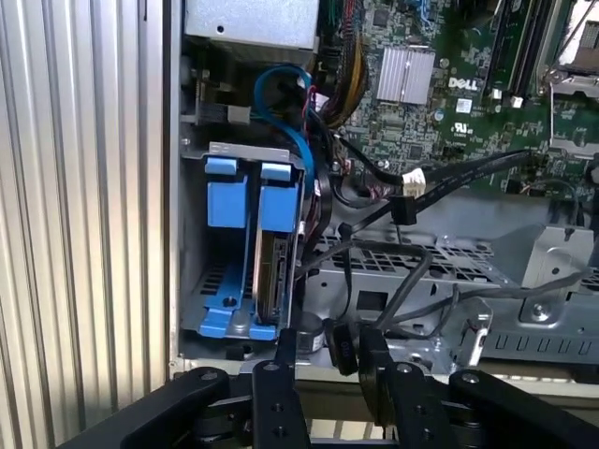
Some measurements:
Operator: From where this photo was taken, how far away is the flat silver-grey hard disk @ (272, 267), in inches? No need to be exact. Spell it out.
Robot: Nine inches
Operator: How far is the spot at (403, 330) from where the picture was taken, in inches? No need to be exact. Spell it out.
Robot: Eleven inches
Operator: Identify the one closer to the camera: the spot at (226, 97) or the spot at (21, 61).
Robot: The spot at (226, 97)
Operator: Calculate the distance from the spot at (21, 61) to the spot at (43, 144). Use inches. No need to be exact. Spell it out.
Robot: Three inches
